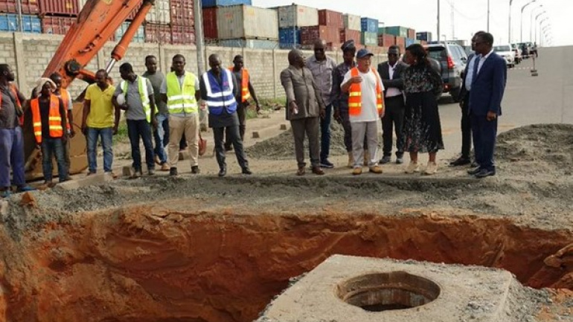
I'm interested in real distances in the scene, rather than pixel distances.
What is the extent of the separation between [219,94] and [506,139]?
476 cm

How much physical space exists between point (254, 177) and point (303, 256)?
1.79 metres

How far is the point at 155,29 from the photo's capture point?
2550cm

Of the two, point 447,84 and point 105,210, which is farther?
point 447,84

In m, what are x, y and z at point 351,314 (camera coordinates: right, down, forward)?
(0.41, 0.96, 3.45)

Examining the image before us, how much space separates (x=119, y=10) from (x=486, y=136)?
645cm

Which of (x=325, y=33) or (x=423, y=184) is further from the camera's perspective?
(x=325, y=33)

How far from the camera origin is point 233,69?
10070 millimetres

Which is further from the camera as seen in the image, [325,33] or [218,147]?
[325,33]

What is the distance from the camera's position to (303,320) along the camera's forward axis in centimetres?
341

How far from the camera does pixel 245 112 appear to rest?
10.3 m

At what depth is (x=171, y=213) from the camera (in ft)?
21.6

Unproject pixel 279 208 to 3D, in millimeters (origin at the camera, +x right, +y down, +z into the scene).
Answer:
(-82, 553, 6383)

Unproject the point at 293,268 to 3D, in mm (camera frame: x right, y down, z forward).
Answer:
(80, 1215, 6191)

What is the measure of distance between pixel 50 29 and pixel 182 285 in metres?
16.9

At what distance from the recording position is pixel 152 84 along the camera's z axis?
9.03m

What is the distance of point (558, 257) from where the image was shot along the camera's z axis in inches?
194

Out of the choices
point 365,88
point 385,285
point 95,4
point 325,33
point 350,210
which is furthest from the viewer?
point 325,33

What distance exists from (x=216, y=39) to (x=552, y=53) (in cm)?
4767

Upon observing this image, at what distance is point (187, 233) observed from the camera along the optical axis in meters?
6.51

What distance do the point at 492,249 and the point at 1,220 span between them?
5.73 meters

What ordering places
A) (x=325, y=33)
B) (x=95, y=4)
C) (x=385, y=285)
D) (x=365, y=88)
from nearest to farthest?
(x=385, y=285)
(x=365, y=88)
(x=95, y=4)
(x=325, y=33)

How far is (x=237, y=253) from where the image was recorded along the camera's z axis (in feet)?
21.0
